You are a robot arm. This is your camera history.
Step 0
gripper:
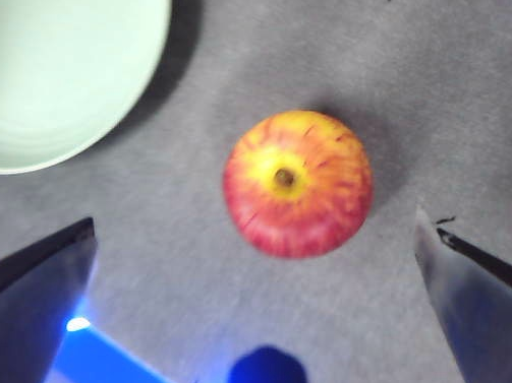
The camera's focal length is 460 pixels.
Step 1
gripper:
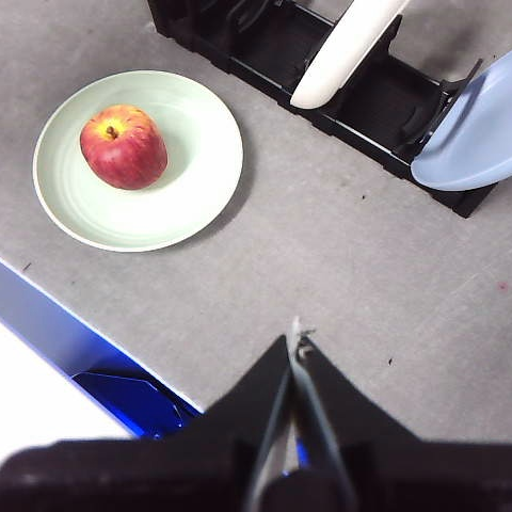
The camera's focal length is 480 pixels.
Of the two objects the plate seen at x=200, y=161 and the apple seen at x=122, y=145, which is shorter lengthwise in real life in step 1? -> The apple
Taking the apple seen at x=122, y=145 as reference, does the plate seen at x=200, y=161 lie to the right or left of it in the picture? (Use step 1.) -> Right
